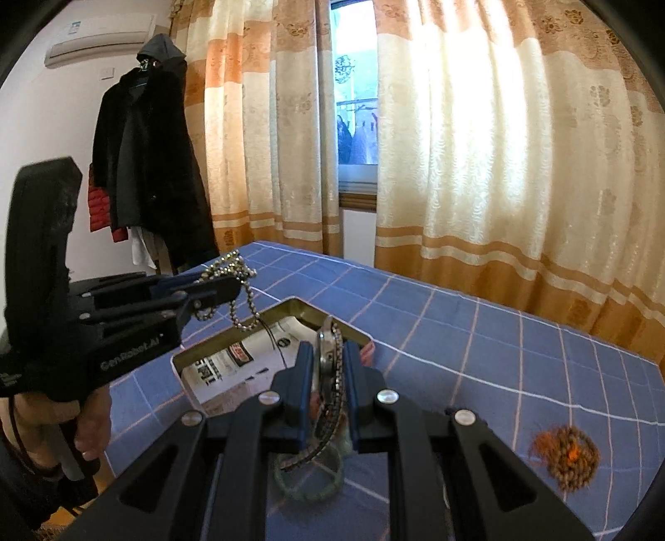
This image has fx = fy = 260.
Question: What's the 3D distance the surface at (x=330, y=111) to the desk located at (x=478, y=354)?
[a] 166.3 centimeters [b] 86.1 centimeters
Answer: [b]

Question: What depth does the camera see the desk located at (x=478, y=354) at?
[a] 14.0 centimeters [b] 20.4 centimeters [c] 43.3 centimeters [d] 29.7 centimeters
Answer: [d]

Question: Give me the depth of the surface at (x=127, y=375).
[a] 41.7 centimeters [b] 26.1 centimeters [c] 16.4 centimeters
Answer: [b]

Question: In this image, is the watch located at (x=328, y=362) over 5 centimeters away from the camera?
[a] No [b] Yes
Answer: [b]

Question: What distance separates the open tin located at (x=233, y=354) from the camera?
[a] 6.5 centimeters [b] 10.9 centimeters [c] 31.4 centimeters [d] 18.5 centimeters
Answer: [c]

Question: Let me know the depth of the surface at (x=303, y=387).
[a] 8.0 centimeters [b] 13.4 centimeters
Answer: [a]

